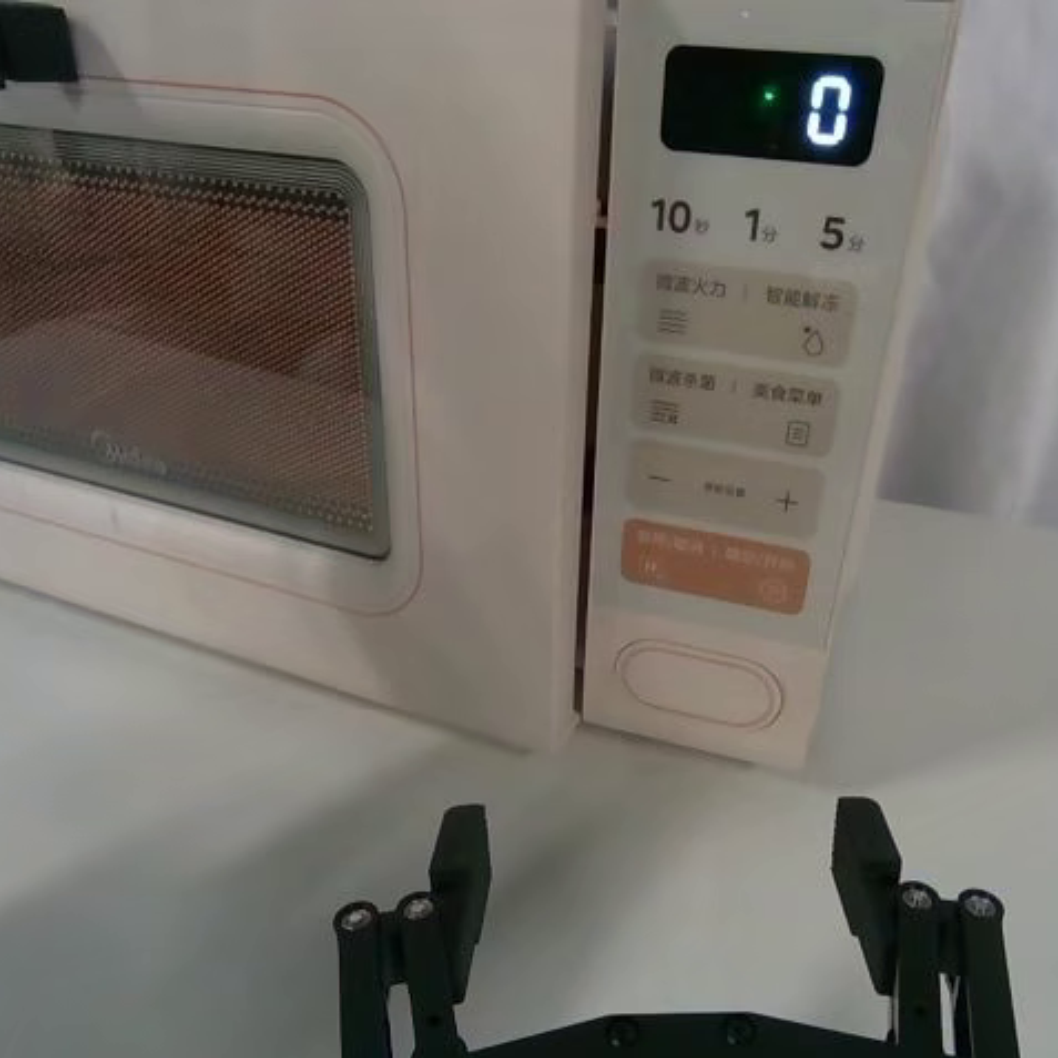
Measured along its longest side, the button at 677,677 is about 57 mm.
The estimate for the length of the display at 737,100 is 53 mm.
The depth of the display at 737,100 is 214 mm.
